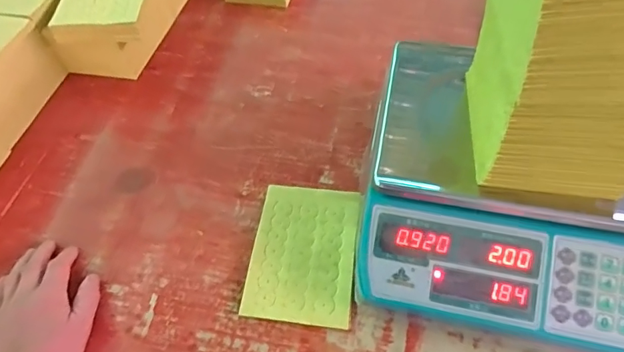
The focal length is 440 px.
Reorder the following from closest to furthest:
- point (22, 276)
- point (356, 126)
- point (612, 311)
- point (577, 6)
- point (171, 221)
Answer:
point (577, 6) < point (612, 311) < point (22, 276) < point (171, 221) < point (356, 126)

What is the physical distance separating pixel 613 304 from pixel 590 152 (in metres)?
0.142

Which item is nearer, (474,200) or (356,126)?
(474,200)

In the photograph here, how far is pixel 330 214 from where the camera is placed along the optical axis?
1.696ft

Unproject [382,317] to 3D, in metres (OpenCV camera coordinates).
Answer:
(0.071, 0.143, 0.453)

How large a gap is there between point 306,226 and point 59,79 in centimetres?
46.7

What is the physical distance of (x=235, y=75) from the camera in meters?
0.663

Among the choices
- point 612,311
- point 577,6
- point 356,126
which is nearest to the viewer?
point 577,6

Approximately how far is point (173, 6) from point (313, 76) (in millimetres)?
296

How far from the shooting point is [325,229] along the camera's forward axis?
50.7cm

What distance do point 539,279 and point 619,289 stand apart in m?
0.067

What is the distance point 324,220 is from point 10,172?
426 mm

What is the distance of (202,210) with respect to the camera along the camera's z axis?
0.533m

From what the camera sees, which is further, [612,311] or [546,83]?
[612,311]

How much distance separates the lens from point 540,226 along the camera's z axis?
414mm

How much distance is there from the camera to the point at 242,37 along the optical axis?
0.721 meters

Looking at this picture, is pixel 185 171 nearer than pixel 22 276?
No

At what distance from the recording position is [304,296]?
0.463 metres

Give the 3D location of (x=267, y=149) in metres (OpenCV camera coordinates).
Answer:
(-0.060, -0.035, 0.580)

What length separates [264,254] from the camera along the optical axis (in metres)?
0.490

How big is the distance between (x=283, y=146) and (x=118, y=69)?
0.293 metres

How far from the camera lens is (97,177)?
1.904ft

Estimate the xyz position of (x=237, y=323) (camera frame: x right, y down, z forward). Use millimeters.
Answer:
(-76, 150, 455)
